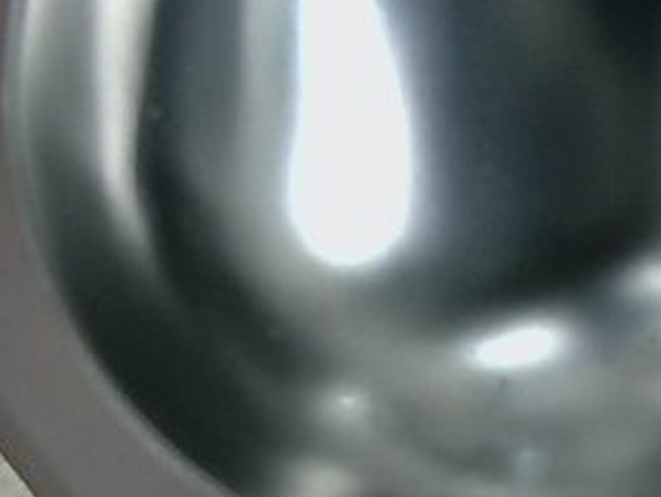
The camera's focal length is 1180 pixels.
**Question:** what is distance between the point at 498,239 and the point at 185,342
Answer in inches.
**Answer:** 1.2

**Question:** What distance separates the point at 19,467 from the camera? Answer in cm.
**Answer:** 41.5

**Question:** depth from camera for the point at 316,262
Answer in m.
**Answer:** 0.106

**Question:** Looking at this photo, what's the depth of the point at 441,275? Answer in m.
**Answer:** 0.105

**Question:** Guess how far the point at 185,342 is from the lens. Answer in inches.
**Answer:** 4.3

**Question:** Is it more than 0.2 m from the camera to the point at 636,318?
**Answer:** no

